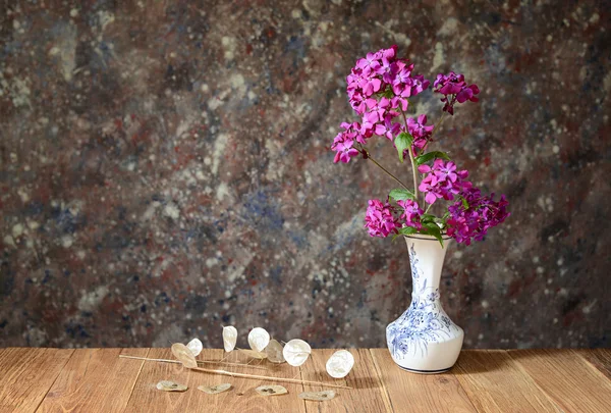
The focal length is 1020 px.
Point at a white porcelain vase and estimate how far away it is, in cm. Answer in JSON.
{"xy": [425, 315], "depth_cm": 137.3}
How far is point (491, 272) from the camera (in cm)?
161.8
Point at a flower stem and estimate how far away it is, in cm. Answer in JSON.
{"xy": [410, 159], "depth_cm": 137.0}
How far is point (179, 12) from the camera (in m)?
1.546
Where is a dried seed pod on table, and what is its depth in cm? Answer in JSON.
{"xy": [318, 396], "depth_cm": 130.8}
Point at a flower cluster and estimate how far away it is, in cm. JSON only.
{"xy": [412, 142], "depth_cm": 135.3}
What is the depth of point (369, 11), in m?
1.549
